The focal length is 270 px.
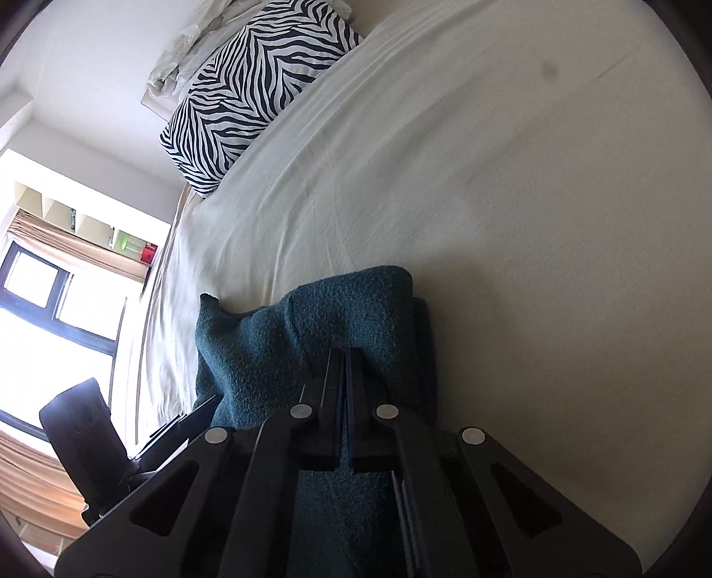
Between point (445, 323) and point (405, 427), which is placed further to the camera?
point (445, 323)

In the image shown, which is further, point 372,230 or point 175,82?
point 175,82

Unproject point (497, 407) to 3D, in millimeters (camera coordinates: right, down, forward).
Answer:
(56, 44, 83)

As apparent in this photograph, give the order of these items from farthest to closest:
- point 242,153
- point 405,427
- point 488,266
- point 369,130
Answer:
point 242,153
point 369,130
point 488,266
point 405,427

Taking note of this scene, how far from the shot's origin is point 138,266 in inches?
75.99

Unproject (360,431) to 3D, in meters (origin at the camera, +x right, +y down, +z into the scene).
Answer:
(0.004, 0.041, 0.072)

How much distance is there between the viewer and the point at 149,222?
5.372ft

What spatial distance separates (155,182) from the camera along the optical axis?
168.5 cm

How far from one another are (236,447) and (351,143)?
0.725 feet

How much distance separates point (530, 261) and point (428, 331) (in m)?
0.053

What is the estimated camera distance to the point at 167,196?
1.736 meters

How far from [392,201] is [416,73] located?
0.442ft

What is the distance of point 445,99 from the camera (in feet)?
0.477

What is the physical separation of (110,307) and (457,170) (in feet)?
9.212

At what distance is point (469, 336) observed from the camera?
0.332 feet

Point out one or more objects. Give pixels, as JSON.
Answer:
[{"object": "window", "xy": [53, 311]}, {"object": "sweater", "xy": [267, 337]}]

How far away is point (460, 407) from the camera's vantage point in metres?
0.094

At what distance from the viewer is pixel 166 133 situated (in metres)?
0.560
